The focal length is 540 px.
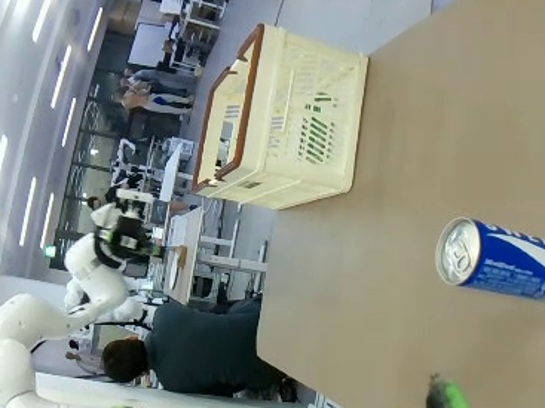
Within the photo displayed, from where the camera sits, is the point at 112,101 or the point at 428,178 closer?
the point at 428,178

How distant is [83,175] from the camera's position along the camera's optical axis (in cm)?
491.5

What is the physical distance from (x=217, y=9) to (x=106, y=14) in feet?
3.806

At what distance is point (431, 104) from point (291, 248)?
1.614ft

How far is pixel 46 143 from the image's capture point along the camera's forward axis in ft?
15.813

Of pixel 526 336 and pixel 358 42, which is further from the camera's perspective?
pixel 358 42

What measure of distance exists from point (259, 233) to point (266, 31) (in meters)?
3.166

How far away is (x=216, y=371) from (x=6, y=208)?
3622 mm

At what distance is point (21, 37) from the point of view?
4052mm

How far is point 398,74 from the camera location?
814 mm

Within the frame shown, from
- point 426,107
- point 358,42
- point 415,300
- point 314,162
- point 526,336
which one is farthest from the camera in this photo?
point 358,42

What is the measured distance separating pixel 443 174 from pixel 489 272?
29.8 centimetres

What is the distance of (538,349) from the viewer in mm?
442

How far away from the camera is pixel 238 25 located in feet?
17.474

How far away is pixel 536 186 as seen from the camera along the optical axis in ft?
1.609

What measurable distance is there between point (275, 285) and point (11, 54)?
3.775 meters

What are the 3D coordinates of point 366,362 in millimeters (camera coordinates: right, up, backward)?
(133, -225, -731)

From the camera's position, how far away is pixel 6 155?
4424 mm

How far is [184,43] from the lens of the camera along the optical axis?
527.1 cm

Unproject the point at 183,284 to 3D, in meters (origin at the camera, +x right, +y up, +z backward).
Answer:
(-0.499, -0.441, -2.933)

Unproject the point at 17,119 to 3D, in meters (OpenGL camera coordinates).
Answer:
(-2.295, 0.800, -4.431)

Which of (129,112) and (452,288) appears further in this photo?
(129,112)

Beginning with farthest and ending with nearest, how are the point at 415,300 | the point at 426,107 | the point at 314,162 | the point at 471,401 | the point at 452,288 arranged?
the point at 314,162 → the point at 426,107 → the point at 415,300 → the point at 452,288 → the point at 471,401
